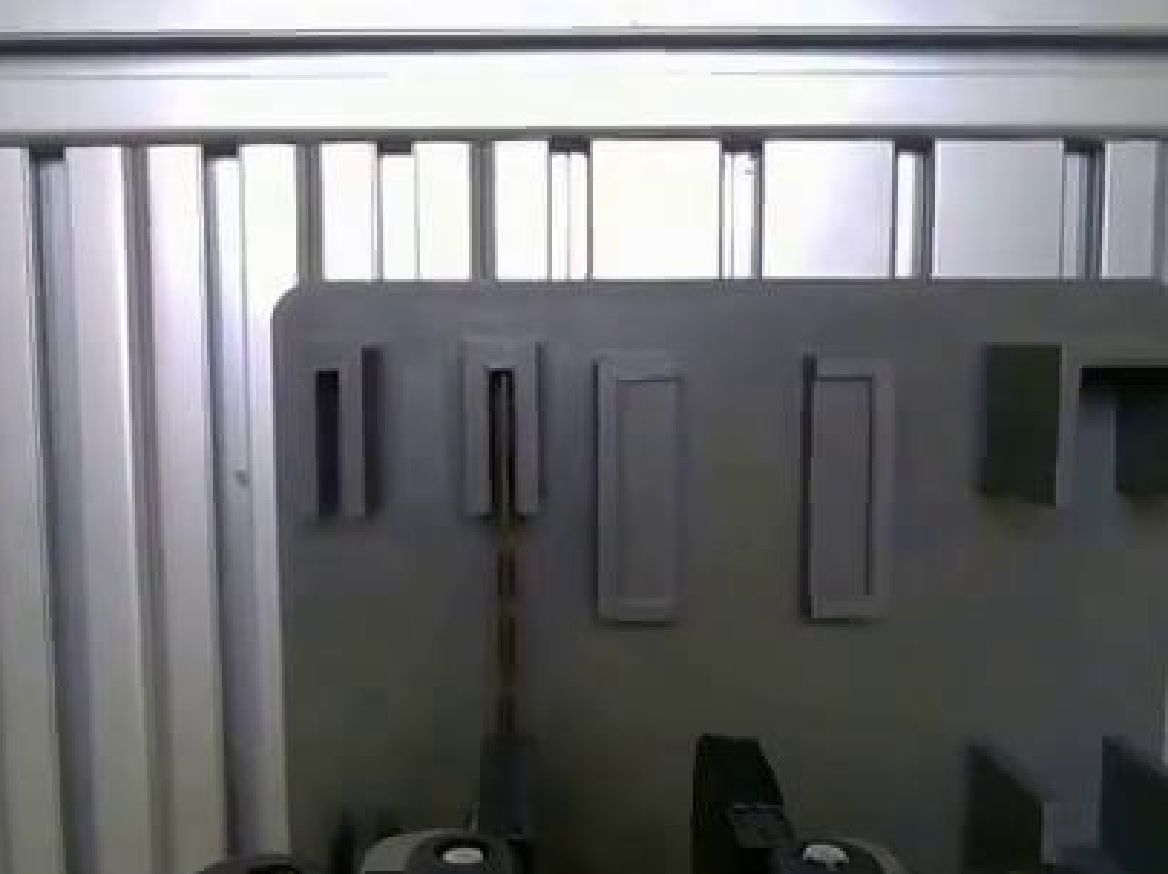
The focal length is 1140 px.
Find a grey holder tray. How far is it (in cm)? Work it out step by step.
Pixel: (850, 521)
Edge pixels: (286, 675), (1163, 675)
Span in pixels = 1163 − 286 = 877 px
Actual span ≈ 20.4 cm
Distance from the camera = focal length × actual span / span in pixels = 1140 × 20.4 / 877 = 26.5 cm
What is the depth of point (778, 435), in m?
0.256
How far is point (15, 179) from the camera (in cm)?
25.8
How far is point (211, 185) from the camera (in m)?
0.261
